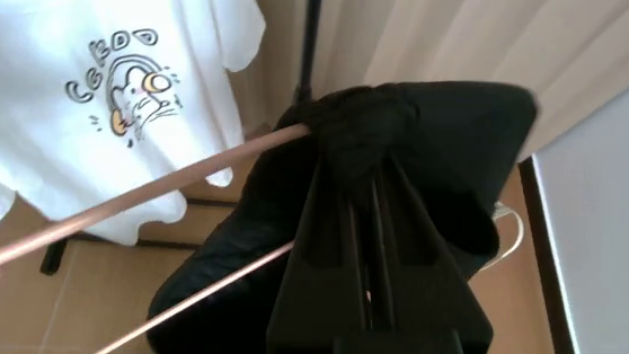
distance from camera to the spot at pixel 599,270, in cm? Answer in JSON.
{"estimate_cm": 112.7}
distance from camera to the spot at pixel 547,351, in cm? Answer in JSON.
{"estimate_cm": 124.8}
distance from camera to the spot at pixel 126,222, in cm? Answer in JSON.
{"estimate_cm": 88.9}
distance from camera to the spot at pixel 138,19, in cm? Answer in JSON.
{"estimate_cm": 50.3}
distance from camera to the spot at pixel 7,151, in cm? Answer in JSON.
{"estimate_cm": 50.5}
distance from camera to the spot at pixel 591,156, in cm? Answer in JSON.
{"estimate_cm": 123.6}
